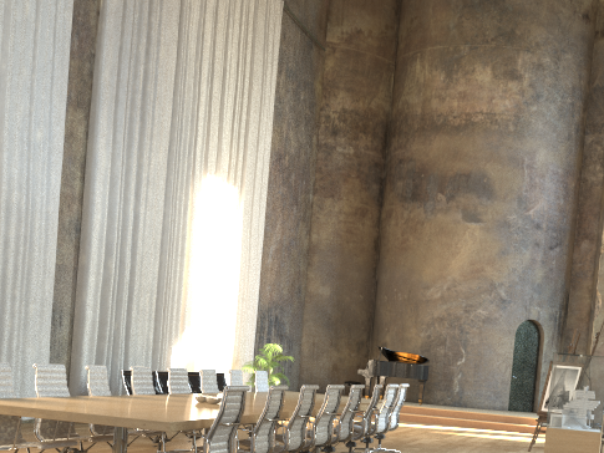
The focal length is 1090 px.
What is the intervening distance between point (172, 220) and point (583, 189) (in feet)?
41.6

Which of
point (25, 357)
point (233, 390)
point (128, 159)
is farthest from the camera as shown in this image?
point (128, 159)

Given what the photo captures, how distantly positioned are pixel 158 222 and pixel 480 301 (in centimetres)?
1014

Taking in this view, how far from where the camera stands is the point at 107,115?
1711 centimetres

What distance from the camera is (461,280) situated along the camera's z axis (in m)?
26.5

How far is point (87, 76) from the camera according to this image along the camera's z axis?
55.3 ft

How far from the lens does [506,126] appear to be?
26.8 m

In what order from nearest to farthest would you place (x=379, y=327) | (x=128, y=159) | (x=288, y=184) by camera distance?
1. (x=128, y=159)
2. (x=288, y=184)
3. (x=379, y=327)

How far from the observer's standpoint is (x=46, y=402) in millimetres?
8214

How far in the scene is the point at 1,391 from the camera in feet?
27.4

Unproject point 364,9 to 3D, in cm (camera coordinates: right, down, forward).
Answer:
(161, -533, 2887)

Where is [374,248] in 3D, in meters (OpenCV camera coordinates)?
(1.88, 0.56, 28.87)

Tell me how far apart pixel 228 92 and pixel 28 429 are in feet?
30.6

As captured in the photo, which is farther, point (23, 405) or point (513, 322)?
point (513, 322)

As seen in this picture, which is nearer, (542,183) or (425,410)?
(425,410)

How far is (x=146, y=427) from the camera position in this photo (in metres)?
7.26

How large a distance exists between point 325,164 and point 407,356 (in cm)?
558

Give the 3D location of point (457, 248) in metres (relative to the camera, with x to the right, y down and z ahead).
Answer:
(3.75, 0.51, 26.59)

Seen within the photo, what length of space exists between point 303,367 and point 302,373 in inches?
6.3

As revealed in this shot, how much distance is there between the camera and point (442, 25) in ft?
90.8

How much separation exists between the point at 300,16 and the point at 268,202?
456cm

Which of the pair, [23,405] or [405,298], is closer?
[23,405]

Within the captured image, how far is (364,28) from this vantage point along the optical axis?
94.7 ft
